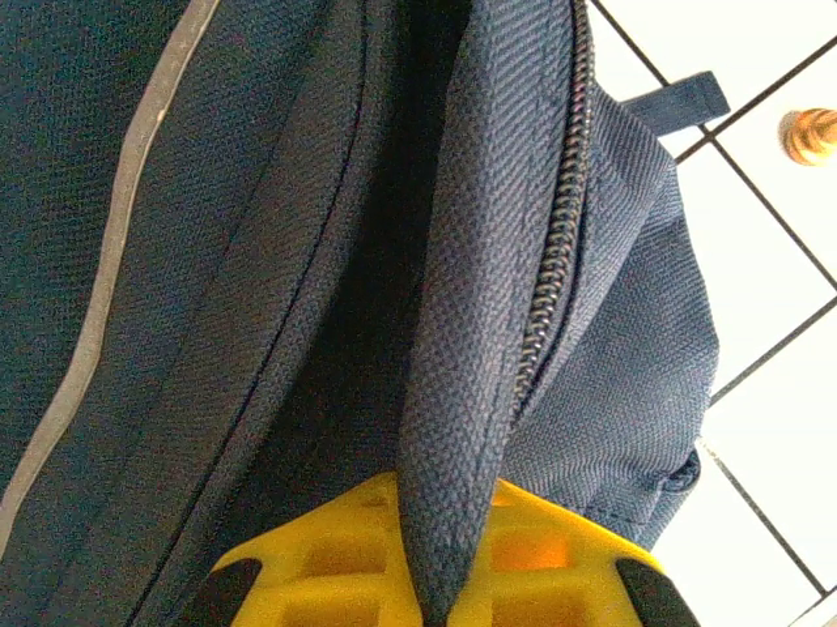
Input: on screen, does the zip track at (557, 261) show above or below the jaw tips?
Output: above
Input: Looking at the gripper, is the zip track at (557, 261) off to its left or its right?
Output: right
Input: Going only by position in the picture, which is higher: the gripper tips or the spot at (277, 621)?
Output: the gripper tips
